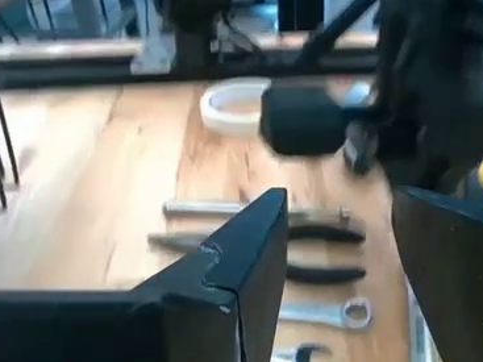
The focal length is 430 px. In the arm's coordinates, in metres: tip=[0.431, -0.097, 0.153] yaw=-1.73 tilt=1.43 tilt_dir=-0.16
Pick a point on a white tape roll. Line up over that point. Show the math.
White tape roll: pixel (233, 104)
Spot straight below the gripper: below the image
Error right in the image ~ -0.094 m
Error up in the image ~ 0.359 m
Image right, in the arm's axes = (cos(yaw), sin(yaw)) = (cos(-1.73), sin(-1.73)) = (-0.159, -0.987)
Image up, in the arm's axes = (-sin(yaw), cos(yaw)) = (0.987, -0.159)
Move = error right * image right + error up * image up = -0.094 * (-0.159, -0.987) + 0.359 * (0.987, -0.159) = (0.369, 0.036) m
Goal = tip + move = (0.431, -0.097) + (0.369, 0.036) = (0.800, -0.061) m
Length of the move = sqrt(0.369**2 + 0.036**2) = 0.371 m
Lined up before moving (within 0.02 m)? 0.371 >= 0.02, so no
